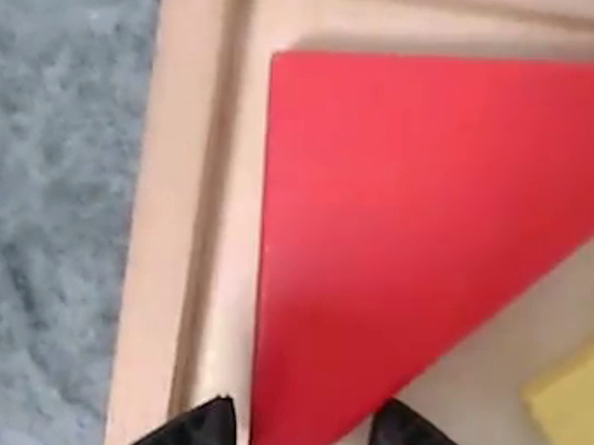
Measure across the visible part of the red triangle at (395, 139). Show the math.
Physical span ≈ 4.3 cm
Endpoints: (326, 52), (517, 293)
Apparent span = sqrt((517 - 326)^2 + (293 - 52)^2) = 308 px
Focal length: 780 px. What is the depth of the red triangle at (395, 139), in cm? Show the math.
Depth = focal length * physical span / apparent span = 780 * 4.3 / 308 = 10.9 cm
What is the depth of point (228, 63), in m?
0.115
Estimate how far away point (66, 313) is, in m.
0.129
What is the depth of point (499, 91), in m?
0.107
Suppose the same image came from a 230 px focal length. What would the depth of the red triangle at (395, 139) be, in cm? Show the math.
Depth = focal length * physical span / apparent span = 230 * 4.3 / 308 = 3.2 cm
